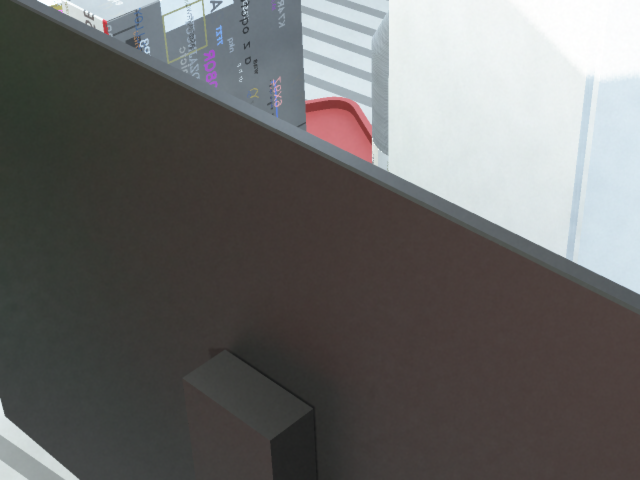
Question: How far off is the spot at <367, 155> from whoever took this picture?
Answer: Approximately 1.175 meters.

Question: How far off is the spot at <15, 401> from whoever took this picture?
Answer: Approximately 0.771 meters.

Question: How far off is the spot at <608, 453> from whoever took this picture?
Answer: Approximately 0.388 meters.

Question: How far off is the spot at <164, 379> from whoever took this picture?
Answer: Approximately 0.599 meters.

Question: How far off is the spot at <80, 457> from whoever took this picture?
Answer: Approximately 0.733 meters.

